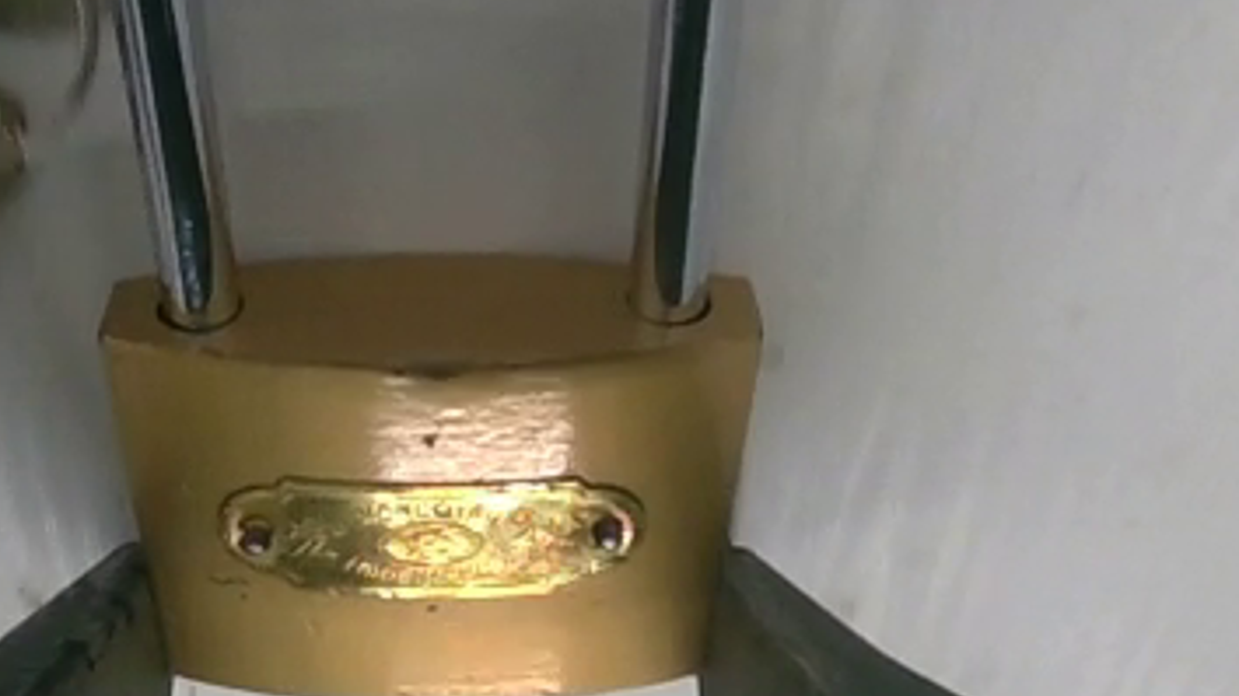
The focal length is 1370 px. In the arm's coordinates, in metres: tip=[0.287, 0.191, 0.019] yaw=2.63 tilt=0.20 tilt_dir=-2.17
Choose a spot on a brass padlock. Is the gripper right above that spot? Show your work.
Brass padlock: at (435, 477)
Going straight down, the gripper lands at: (439, 576)
Error right in the picture: about 0.000 m
Error up in the picture: about 0.027 m
Picture right, in the arm's axes = (cos(yaw), sin(yaw)) = (cos(2.63), sin(2.63)) = (-0.872, 0.490)
Picture up, in the arm's axes = (-sin(yaw), cos(yaw)) = (-0.490, -0.872)
Move = error right * picture right + error up * picture up = 0.000 * (-0.872, 0.490) + 0.027 * (-0.490, -0.872) = (-0.013, -0.024) m
Goal = tip + move = (0.287, 0.191) + (-0.013, -0.024) = (0.274, 0.167) m
Distance to move = sqrt((-0.013)^2 + (-0.024)^2) = 0.027 m
Lined up (within 0.02 m)? 0.027 >= 0.02, so no
